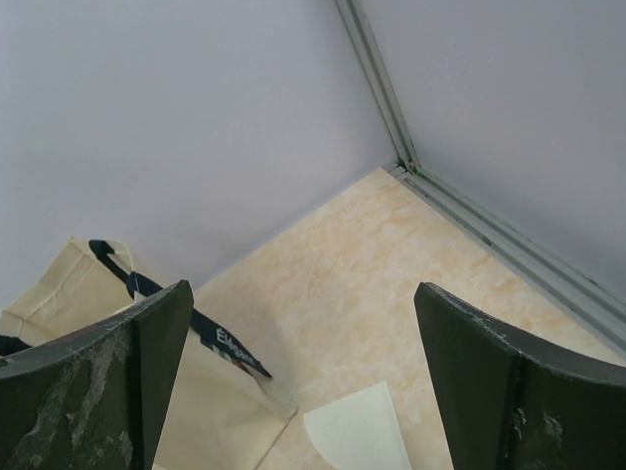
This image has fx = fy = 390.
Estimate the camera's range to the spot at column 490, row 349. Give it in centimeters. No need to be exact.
around 9 centimeters

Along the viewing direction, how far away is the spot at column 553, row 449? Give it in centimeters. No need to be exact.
around 7 centimeters

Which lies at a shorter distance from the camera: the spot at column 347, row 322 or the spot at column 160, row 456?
the spot at column 160, row 456

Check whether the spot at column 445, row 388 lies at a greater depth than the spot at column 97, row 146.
no

